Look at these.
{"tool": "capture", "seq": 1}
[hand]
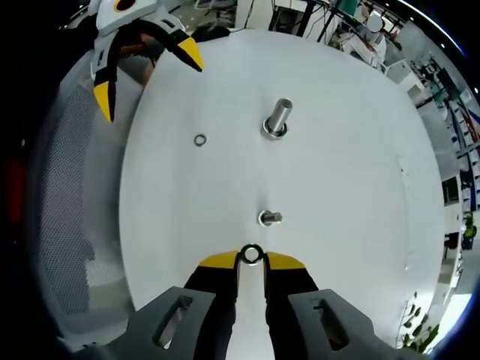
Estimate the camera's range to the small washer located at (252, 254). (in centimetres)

12.3

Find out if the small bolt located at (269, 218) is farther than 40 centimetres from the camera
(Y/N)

N.

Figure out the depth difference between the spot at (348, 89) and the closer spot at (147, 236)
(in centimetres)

11.3

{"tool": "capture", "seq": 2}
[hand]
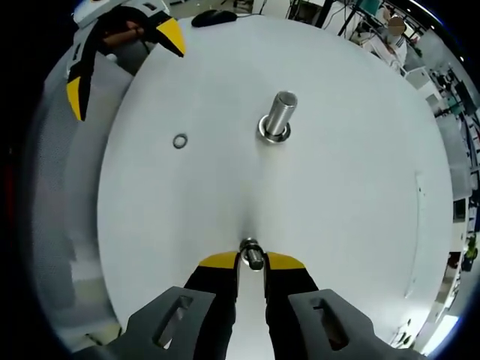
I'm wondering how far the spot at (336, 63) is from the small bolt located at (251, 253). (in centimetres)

36.7

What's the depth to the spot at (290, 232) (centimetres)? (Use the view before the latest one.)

19.2

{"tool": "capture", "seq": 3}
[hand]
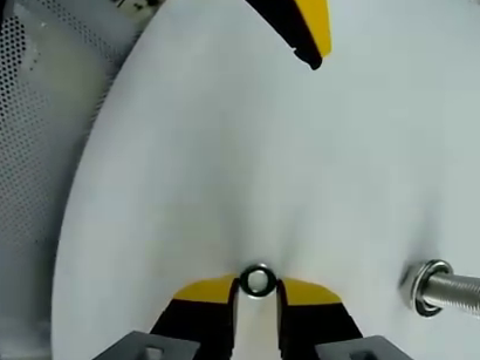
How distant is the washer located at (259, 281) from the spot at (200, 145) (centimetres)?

8.1

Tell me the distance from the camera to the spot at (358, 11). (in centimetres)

15.9

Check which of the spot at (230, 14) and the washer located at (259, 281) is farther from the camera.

spot at (230, 14)

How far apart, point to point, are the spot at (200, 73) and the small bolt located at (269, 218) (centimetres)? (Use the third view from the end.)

27.9

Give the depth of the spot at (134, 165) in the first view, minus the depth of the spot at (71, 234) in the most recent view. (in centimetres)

6.1

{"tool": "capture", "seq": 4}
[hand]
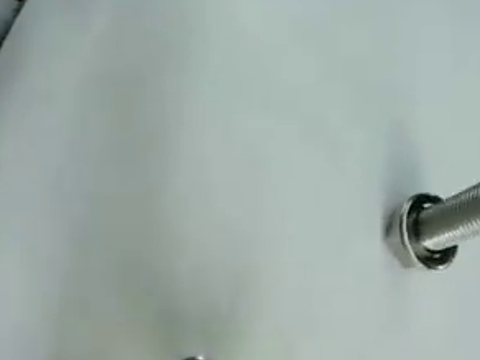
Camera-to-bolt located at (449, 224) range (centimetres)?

11.7

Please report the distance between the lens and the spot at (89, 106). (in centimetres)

15.3

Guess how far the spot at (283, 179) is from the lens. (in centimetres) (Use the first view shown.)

20.7

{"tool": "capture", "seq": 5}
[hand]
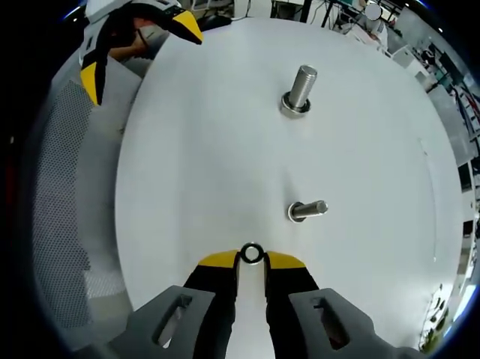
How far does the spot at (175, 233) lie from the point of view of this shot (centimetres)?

14.0

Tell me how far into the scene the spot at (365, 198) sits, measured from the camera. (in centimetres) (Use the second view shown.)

17.0

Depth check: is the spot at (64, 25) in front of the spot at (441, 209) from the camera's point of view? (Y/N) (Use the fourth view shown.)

N.

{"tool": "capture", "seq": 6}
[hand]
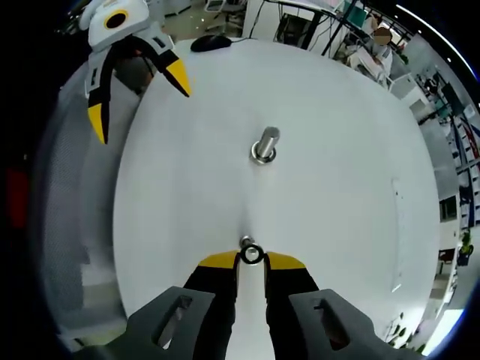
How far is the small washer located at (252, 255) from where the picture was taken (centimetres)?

12.2

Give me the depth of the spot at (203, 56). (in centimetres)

28.6

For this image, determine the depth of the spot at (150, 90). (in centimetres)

24.4

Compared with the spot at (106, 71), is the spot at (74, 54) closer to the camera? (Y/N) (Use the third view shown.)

Y.

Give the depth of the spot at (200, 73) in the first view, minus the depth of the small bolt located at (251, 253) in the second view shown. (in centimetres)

11.7

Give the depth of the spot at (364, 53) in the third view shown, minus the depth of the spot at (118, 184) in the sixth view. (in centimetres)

-4.3

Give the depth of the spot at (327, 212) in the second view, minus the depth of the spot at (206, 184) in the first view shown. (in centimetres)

-3.3

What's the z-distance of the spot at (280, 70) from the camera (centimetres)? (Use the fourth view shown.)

17.6

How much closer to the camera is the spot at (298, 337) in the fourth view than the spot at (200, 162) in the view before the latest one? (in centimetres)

2.7

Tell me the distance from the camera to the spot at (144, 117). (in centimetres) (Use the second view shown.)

16.8

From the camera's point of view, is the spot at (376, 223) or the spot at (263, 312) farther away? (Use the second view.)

spot at (376, 223)

